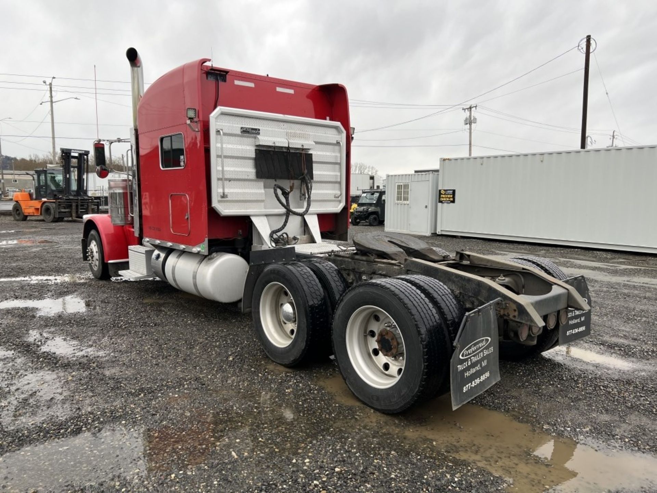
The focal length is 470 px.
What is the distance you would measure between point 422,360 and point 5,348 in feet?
14.9

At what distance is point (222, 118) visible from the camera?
18.2ft

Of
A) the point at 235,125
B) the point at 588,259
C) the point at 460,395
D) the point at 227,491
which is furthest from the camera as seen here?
the point at 588,259

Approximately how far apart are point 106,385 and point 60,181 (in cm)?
2572

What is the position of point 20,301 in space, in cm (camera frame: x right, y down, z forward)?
(-471, 83, 717)

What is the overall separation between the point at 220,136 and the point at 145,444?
140 inches

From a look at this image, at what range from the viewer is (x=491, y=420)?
348 cm

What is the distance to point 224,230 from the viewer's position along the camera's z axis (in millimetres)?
5977

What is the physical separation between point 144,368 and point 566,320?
380 centimetres

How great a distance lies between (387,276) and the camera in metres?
4.34

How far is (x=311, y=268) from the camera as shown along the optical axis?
4.52m

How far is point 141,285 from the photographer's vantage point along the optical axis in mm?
8383

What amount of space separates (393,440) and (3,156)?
7824 cm

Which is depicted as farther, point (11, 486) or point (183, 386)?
point (183, 386)

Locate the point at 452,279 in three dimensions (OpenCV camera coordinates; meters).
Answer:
(0.98, 0.26, 3.69)

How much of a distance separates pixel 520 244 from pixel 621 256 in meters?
3.22

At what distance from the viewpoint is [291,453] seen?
2982 mm

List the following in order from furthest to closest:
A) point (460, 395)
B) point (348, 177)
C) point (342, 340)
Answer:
point (348, 177)
point (342, 340)
point (460, 395)

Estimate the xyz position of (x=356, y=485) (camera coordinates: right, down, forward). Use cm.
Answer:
(16, 136, 267)

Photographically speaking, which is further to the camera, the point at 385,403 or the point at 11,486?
the point at 385,403

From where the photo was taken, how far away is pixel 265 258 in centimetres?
501

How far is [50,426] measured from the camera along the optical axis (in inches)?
133

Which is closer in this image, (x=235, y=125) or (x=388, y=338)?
(x=388, y=338)
